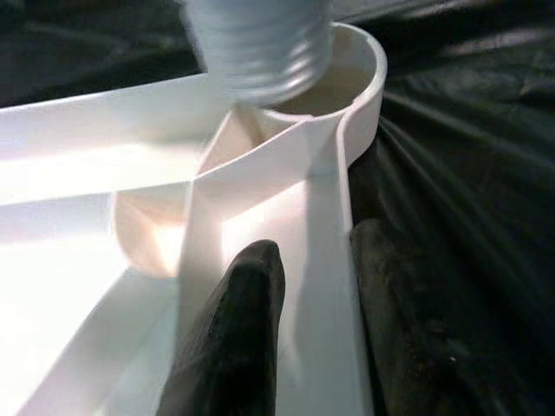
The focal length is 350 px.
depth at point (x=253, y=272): 7.4 centimetres.
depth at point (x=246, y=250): 8.9 centimetres.
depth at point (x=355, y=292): 8.8 centimetres.
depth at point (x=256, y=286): 7.0 centimetres.
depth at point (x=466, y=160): 18.3 centimetres.
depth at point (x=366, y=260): 8.0 centimetres.
